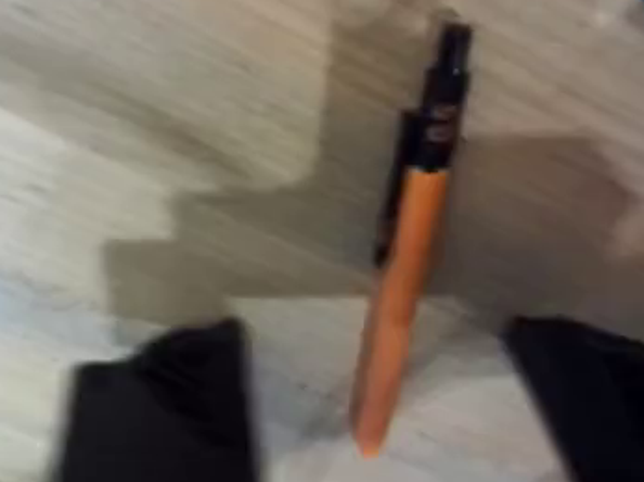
What's the camera depth reading for the orange pen at (405, 295)? Reply in plain English.
Answer:
Maybe 19.3 cm.
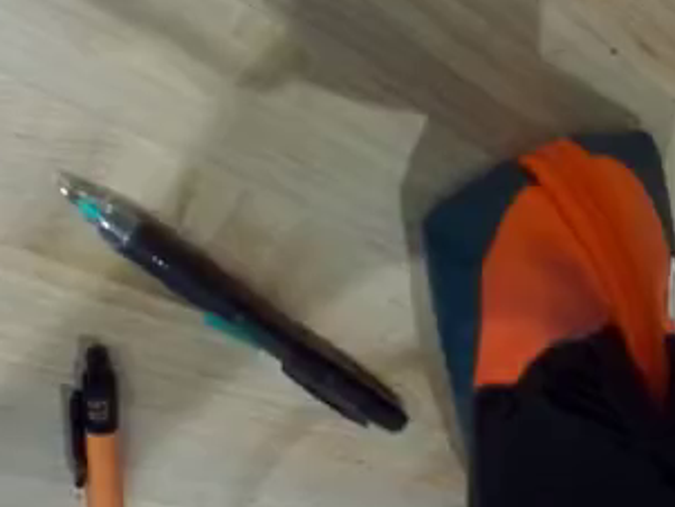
What's the camera depth reading for the black pen at (229, 301)? Reply in plain English.
Answer:
Maybe 25.0 cm.
